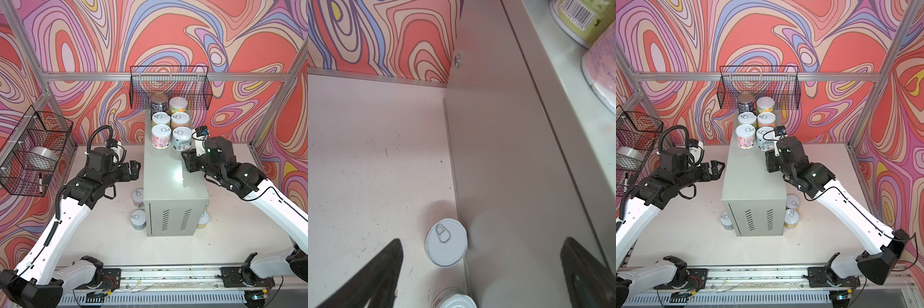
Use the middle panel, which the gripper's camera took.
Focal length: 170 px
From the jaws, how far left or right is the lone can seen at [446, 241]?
60 millimetres to the left
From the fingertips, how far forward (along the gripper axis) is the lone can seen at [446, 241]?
Approx. 149 millimetres
